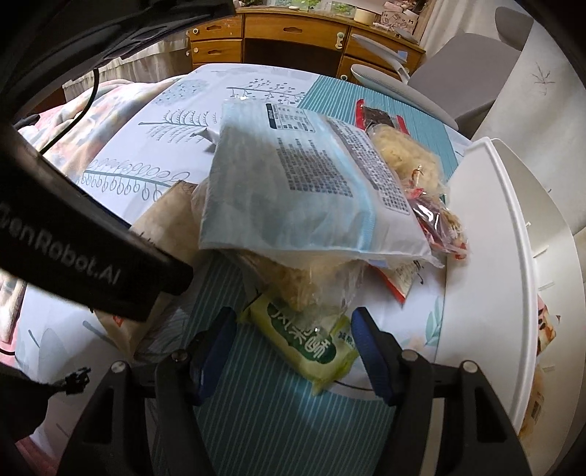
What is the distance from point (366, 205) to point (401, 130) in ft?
0.75

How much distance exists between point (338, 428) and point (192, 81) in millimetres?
442

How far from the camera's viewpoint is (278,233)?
8.1 cm

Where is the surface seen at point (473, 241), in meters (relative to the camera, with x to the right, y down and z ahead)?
(0.131, -0.008, 0.125)

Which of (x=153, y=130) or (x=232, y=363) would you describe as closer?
(x=232, y=363)

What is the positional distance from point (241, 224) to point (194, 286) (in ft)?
0.26

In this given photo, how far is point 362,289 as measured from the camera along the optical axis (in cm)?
14.3

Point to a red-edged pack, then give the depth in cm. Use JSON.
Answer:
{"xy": [373, 117], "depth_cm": 20.9}

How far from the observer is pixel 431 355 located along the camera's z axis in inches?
5.08

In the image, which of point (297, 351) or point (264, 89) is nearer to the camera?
point (297, 351)

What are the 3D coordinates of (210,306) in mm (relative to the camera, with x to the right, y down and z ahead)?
(-51, 33, 128)

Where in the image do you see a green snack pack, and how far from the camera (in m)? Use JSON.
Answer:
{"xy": [312, 340], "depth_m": 0.111}

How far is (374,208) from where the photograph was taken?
0.326ft

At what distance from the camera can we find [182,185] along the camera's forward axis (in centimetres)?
14.4

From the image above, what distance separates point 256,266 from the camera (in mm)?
109

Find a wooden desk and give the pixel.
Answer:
(293, 40)

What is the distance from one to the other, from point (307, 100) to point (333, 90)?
0.208 ft

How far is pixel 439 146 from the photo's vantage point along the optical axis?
24.4 cm

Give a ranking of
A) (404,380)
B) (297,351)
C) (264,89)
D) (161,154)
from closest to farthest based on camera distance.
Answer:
1. (404,380)
2. (297,351)
3. (161,154)
4. (264,89)

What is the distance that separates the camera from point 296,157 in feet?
0.35

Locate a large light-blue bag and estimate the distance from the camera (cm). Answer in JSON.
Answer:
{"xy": [299, 183], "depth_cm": 9.1}

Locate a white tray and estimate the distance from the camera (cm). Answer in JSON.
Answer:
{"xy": [486, 256], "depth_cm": 10.6}
